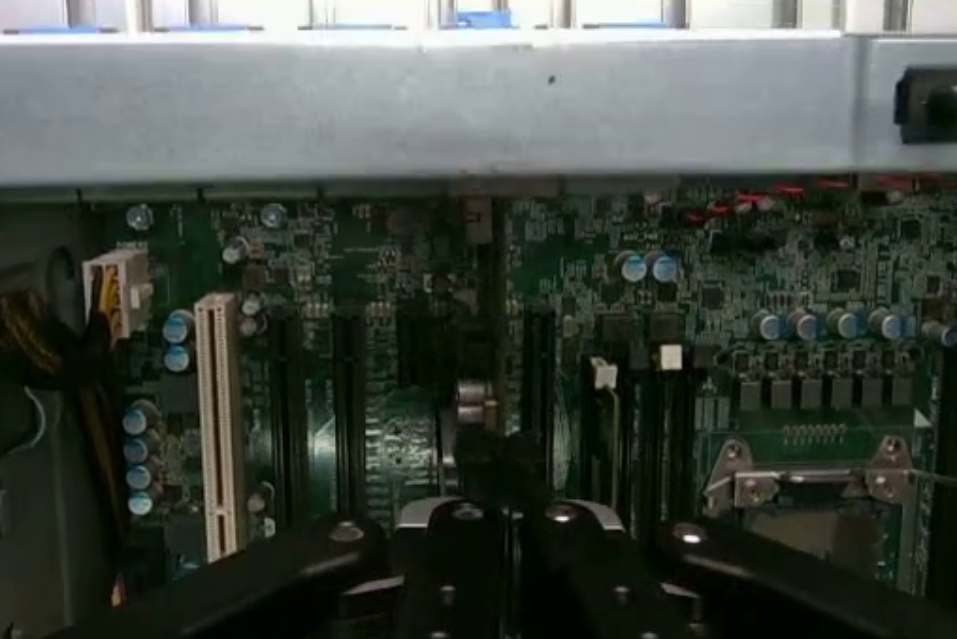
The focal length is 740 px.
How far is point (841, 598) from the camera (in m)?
0.09
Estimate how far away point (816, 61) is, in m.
0.09
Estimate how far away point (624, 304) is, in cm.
24.2
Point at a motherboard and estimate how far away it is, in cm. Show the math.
Location: (716, 349)
Edge pixels: (125, 384), (939, 384)
Size in pixels = 939 - 125 = 814 px
Real size: about 27.1 cm
Distance = focal length * real size / size in pixels = 740 * 27.1 / 814 = 24.6 cm
